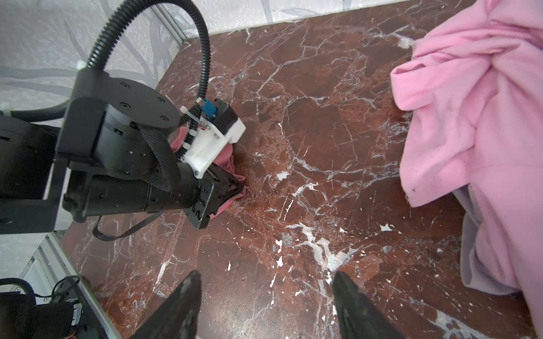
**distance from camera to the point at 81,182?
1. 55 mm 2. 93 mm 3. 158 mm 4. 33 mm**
3. 158 mm

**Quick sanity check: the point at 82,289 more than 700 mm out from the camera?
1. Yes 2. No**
2. No

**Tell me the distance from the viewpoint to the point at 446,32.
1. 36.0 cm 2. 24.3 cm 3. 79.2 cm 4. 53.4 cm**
2. 24.3 cm

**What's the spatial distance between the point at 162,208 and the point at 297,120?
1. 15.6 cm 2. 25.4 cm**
2. 25.4 cm

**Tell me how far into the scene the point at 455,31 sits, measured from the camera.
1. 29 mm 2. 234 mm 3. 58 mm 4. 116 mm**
2. 234 mm

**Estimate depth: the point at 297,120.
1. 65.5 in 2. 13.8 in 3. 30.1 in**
2. 13.8 in

